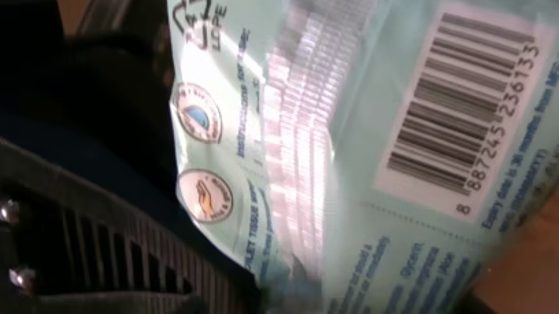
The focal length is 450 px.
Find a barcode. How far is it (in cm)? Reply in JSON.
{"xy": [477, 76], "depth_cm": 7.0}
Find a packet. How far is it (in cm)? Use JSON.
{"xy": [415, 62], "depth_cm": 7.2}
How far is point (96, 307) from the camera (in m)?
0.114
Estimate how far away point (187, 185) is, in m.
0.099
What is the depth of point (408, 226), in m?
0.080
